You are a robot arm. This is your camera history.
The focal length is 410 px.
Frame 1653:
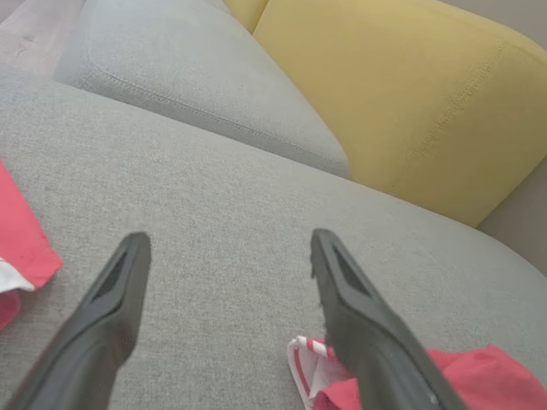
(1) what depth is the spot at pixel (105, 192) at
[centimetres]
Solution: 27.8 cm
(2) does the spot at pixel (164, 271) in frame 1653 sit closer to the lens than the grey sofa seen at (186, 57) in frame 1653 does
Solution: yep
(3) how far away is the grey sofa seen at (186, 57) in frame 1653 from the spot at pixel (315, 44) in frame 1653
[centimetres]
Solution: 55.7 cm
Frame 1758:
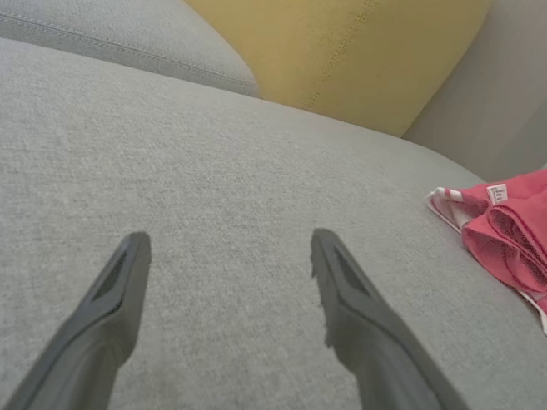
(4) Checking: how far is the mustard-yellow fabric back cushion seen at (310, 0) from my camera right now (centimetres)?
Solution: 63.7 cm
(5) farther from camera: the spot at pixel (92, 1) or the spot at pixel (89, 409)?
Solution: the spot at pixel (92, 1)
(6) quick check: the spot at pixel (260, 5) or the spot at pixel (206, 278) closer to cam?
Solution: the spot at pixel (206, 278)
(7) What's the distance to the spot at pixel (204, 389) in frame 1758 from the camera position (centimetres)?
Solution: 11.4 cm
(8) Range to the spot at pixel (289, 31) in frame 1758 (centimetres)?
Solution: 66.3 cm
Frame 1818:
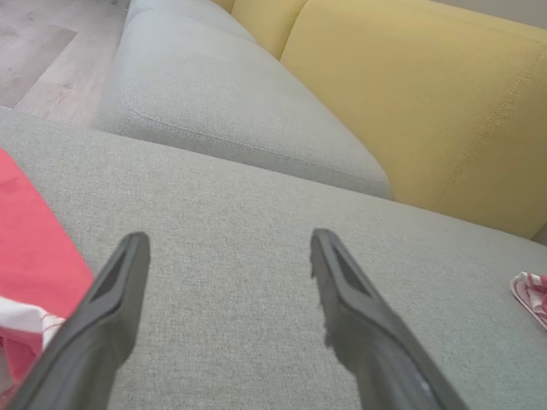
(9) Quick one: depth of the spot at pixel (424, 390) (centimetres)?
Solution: 6.5 cm
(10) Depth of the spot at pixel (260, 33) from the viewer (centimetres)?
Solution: 193.5 cm
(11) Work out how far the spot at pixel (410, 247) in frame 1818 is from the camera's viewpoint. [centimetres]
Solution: 45.0 cm
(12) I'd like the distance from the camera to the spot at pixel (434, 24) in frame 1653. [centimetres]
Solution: 83.3 cm
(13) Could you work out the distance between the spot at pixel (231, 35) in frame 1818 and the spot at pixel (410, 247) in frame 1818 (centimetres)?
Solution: 125.5 cm
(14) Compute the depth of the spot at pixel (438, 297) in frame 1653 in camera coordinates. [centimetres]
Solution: 40.2 cm
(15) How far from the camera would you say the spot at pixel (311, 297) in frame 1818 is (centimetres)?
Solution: 30.8 cm
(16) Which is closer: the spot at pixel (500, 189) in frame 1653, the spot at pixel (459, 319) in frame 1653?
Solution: the spot at pixel (459, 319) in frame 1653
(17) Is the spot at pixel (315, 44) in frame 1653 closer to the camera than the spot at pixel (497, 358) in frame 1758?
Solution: nope
